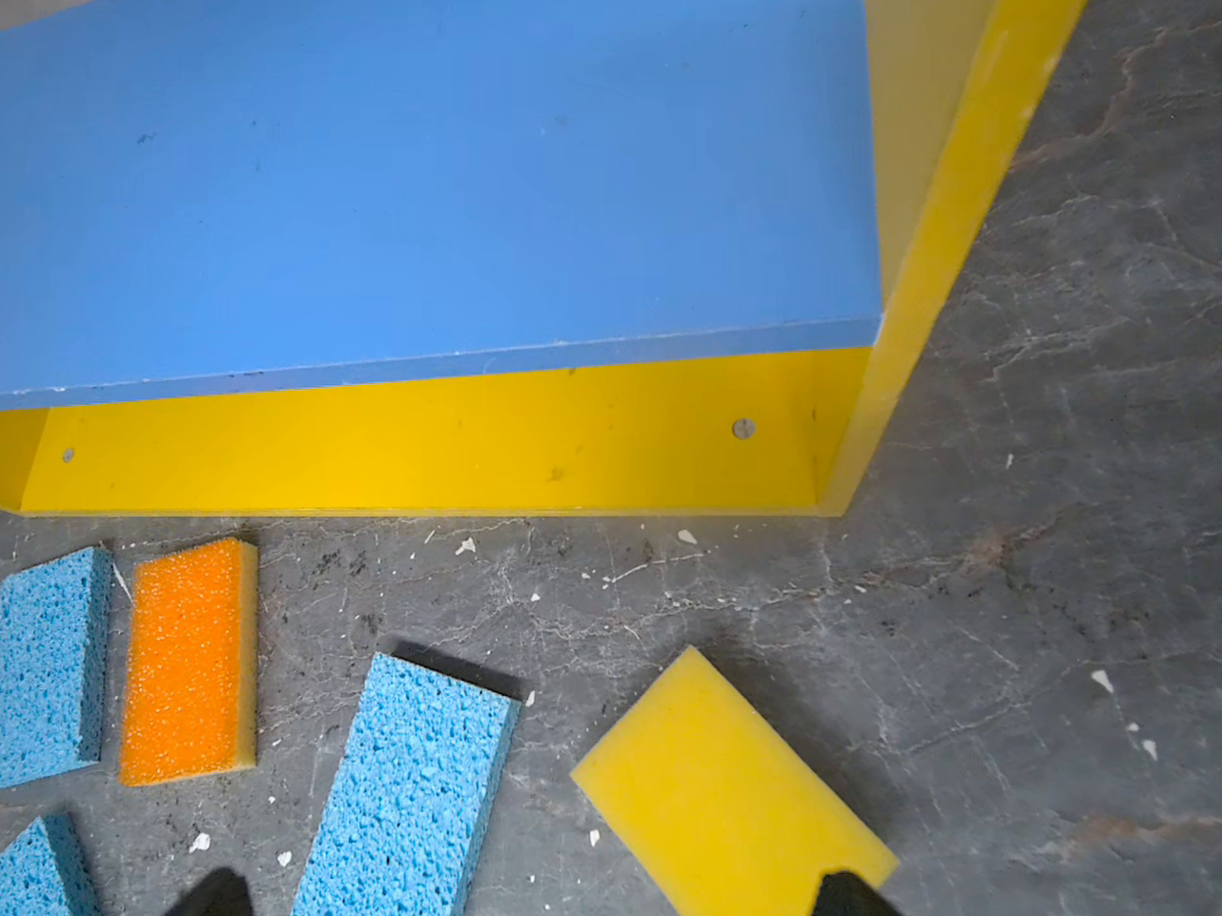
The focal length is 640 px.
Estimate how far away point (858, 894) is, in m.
0.08
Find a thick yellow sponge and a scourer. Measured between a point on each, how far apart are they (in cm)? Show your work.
Thick yellow sponge: pixel (729, 820), depth: about 23.6 cm
Scourer: pixel (189, 716), depth: about 33.1 cm
Gap across the image: about 25.0 cm
Depth gap = 33.1 - 23.6 = 9.5 cm
Total distance = sqrt(gap across the image^2 + depth gap^2) = sqrt(25.0^2 + 9.5^2) = 26.7 cm
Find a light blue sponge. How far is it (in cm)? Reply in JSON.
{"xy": [393, 859], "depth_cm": 28.6}
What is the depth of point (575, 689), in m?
0.30
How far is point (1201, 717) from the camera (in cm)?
22.8
